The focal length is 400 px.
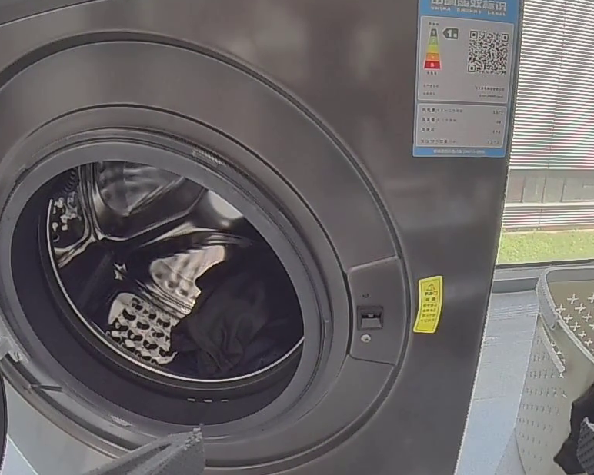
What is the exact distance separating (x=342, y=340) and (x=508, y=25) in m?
0.28

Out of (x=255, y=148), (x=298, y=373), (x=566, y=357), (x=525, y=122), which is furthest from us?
(x=525, y=122)

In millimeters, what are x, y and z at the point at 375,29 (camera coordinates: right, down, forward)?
(44, -128, 225)

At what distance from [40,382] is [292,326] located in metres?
0.31

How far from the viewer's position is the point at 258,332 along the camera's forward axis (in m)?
0.48

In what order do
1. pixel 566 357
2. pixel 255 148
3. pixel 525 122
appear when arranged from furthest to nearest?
pixel 525 122 → pixel 566 357 → pixel 255 148

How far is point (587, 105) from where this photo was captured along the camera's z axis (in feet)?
3.02

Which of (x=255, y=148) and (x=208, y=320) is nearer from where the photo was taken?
(x=255, y=148)

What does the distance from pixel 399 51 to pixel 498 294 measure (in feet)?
3.52

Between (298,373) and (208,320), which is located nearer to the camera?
(298,373)

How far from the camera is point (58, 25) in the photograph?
0.24 meters

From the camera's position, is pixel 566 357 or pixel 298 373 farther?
pixel 566 357

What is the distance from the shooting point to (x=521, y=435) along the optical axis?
61.1 centimetres

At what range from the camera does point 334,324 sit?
331 mm

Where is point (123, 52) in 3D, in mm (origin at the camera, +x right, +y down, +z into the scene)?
(-122, -124, 255)

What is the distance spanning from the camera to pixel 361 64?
0.24 metres

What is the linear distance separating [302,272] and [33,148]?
0.781 feet

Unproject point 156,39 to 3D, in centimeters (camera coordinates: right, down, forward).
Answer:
(-9.6, -12.8, 24.7)

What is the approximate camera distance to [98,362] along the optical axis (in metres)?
0.45

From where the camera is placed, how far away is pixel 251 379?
45.6cm

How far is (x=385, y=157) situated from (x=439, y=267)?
0.10 meters

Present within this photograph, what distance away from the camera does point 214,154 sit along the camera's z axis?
283 millimetres

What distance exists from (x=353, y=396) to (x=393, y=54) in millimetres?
299
